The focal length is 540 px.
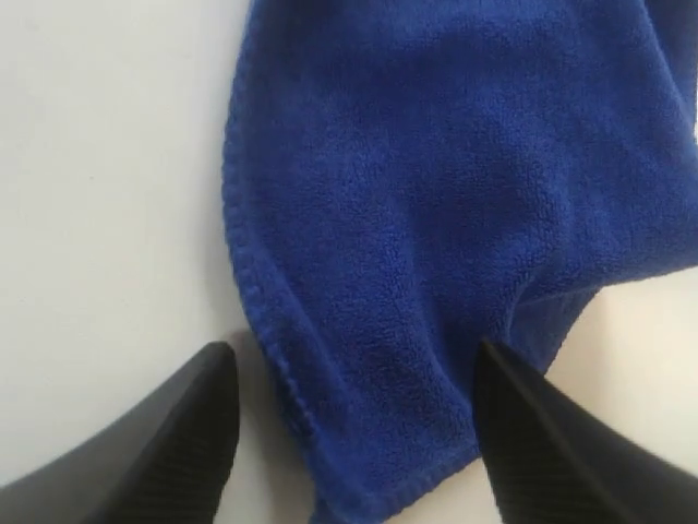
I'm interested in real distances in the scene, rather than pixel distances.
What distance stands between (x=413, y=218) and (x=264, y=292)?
0.158ft

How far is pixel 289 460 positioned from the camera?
13.2cm

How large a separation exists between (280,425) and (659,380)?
0.612 feet

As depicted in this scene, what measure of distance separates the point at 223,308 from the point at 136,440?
5.1 centimetres

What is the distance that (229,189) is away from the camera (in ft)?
0.418

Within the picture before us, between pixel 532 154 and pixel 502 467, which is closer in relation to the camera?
pixel 502 467

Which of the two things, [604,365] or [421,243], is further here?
[604,365]

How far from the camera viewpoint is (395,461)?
0.134m

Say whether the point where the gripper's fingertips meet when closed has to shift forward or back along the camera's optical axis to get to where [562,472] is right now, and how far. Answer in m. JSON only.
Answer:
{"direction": "back", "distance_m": 0.045}

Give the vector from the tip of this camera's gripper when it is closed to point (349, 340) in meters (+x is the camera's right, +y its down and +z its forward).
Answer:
(-0.001, -0.006, 0.014)

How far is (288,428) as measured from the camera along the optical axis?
127 mm

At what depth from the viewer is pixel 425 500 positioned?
6.11 inches

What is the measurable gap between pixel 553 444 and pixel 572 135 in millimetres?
108

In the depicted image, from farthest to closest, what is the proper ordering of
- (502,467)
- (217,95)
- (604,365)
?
(604,365)
(217,95)
(502,467)

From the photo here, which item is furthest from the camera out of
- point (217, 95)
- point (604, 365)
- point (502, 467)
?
point (604, 365)

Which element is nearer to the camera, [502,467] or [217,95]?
[502,467]

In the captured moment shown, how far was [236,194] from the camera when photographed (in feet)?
0.418

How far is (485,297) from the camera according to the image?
0.150 m

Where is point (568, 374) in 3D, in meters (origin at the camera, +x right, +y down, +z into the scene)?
(0.084, 0.052, 0.204)

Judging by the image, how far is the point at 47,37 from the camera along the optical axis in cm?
11.5

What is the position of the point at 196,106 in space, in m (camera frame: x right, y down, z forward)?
(-0.037, -0.032, 0.132)

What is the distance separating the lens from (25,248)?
0.351ft

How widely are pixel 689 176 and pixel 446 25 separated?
3.33 inches

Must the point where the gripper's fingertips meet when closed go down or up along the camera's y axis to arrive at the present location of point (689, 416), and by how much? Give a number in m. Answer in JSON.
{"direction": "down", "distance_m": 0.049}

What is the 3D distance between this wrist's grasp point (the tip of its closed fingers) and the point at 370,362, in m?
0.016

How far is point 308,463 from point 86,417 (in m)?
0.049

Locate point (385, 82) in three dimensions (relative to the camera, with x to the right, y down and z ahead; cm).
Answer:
(1.1, -4.3, 15.0)
